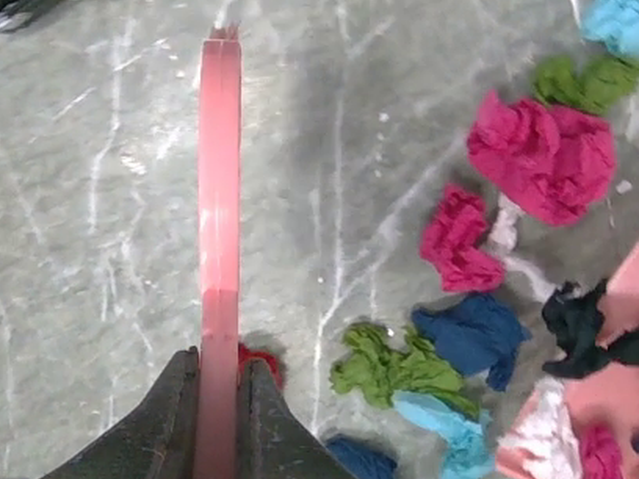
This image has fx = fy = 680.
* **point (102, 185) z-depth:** 0.383 metres
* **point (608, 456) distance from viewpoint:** 0.360 metres
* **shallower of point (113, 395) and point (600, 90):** point (600, 90)
